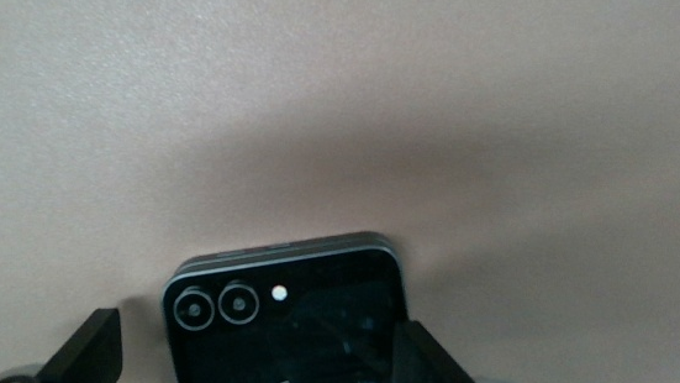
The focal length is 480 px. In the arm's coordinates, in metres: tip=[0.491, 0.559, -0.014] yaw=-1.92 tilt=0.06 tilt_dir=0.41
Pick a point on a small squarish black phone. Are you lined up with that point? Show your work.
Small squarish black phone: pixel (291, 346)
Where the gripper would land: (265, 324)
Error right in the picture ≈ 0.010 m
Error up in the picture ≈ -0.001 m
Picture right, in the arm's axes = (cos(yaw), sin(yaw)) = (cos(-1.92), sin(-1.92)) = (-0.342, -0.940)
Picture up, in the arm's axes = (-sin(yaw), cos(yaw)) = (0.940, -0.342)
Move = error right × picture right + error up × picture up = 0.010 × (-0.342, -0.940) + (-0.001) × (0.940, -0.342) = (-0.004, -0.009) m
Goal = tip + move = (0.491, 0.559) + (-0.004, -0.009) = (0.487, 0.550) m
Distance to move = √((-0.004)² + (-0.009)²) = 0.010 m
Lined up (within 0.02 m)? 0.010 < 0.02, so yes
